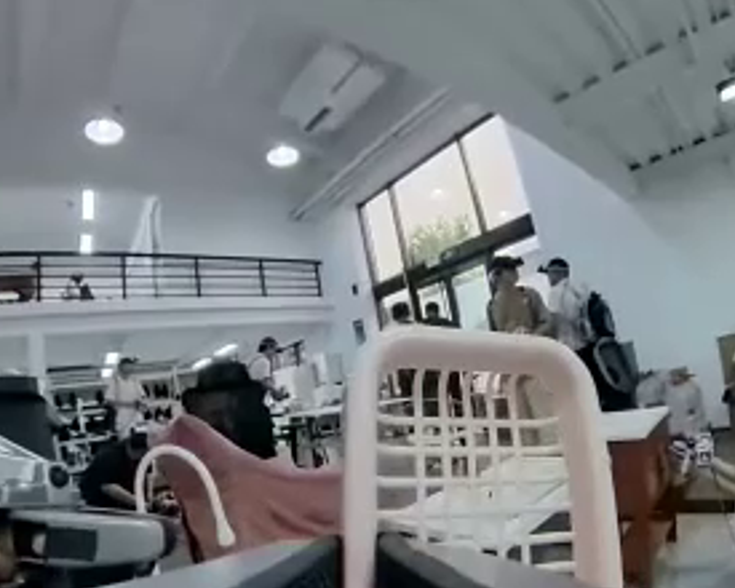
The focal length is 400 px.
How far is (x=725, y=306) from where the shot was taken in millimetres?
3180

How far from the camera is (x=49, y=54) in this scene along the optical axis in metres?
3.884

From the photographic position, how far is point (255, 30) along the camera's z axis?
14.770 ft

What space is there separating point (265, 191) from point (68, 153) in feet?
11.605

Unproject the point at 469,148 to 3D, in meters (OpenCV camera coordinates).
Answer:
(1.532, -2.228, 5.924)

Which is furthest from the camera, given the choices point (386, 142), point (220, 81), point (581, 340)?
point (386, 142)

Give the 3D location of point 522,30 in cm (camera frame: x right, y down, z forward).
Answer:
(85.5, -148.4, 199.4)

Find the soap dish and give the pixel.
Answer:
(487, 445)

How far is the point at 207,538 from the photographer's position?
3.735 ft

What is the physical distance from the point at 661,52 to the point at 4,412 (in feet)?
11.635

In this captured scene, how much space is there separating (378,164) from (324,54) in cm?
214.4

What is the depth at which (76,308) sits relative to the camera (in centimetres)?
498.5

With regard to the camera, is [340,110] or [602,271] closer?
[602,271]

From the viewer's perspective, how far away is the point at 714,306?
3.258 meters

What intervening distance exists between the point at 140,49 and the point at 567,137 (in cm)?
500.2

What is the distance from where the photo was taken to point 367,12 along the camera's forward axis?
1.554 metres

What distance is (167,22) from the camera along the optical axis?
4108mm

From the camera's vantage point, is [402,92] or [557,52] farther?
[402,92]
